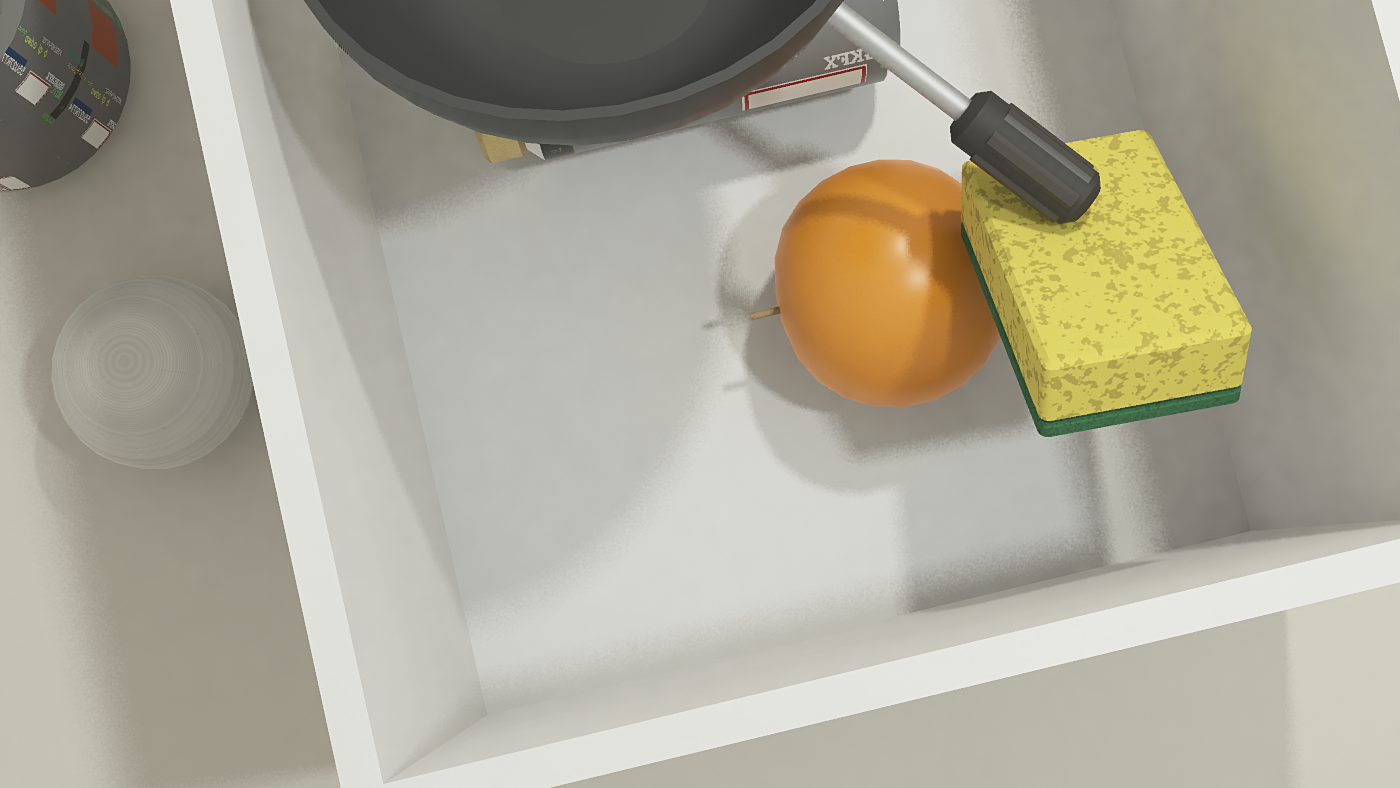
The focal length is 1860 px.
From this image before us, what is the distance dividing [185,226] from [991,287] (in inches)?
11.83

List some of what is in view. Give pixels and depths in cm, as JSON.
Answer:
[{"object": "ball", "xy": [152, 372], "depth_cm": 60.9}]

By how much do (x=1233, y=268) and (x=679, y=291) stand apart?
193mm

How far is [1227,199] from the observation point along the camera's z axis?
606 millimetres

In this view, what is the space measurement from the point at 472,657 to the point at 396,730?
0.18 m

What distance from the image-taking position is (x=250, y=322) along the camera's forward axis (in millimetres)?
455

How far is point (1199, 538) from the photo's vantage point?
666mm

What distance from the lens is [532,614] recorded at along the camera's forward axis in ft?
2.18

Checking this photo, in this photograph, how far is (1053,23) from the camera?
68.4 centimetres

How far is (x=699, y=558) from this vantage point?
66.5cm

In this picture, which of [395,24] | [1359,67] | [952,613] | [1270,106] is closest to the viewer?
[1359,67]

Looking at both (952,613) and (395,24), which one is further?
(952,613)

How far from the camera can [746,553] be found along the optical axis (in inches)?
26.21

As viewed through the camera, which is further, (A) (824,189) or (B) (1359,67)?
(A) (824,189)

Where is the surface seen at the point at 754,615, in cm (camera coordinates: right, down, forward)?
(1.9, 7.9, 66.4)

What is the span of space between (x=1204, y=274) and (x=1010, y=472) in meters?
0.15

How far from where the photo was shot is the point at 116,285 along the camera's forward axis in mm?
628

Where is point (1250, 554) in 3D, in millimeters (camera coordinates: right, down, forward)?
(156, 46, 529)
